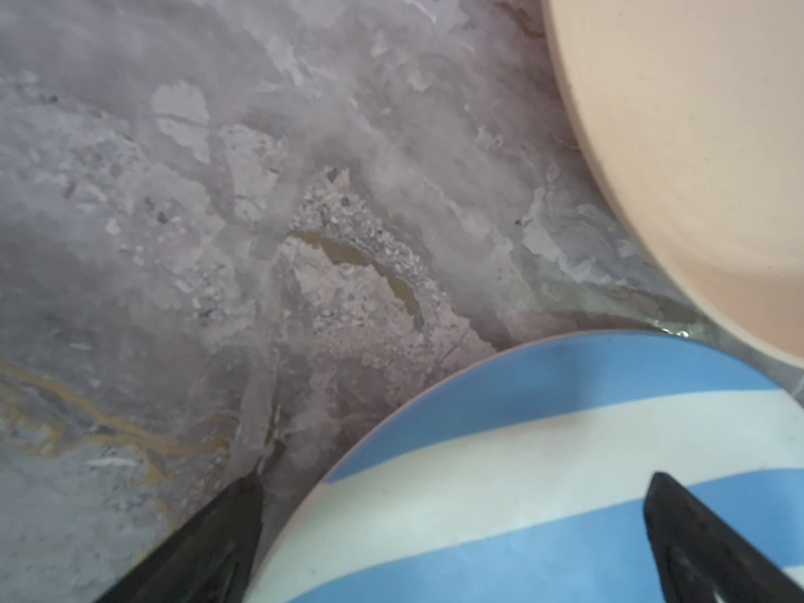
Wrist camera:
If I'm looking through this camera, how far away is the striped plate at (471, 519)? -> 10 cm, roughly.
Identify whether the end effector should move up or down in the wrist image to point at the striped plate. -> Down from the camera's view.
